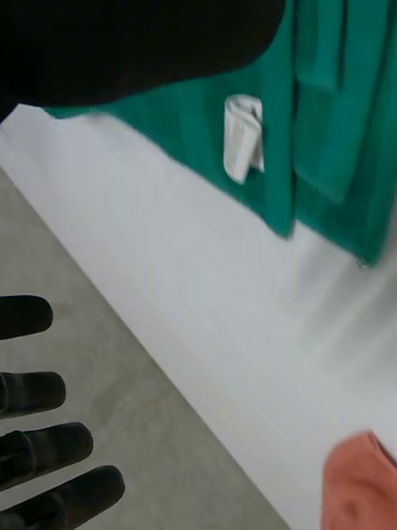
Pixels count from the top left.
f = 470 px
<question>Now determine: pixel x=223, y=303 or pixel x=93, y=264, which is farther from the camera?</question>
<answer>Pixel x=93, y=264</answer>
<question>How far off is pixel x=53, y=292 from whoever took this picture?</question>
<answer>78.1 centimeters</answer>
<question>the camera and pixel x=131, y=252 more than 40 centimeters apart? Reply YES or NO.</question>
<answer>YES</answer>
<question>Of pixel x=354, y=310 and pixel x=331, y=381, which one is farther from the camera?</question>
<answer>Pixel x=331, y=381</answer>
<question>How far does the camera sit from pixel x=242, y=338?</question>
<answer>45.2 centimeters</answer>
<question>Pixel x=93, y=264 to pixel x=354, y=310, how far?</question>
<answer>46.9 centimeters</answer>
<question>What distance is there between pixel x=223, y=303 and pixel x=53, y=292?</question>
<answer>41.9 centimeters</answer>
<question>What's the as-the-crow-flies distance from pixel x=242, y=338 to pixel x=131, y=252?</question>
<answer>19.9 centimeters</answer>
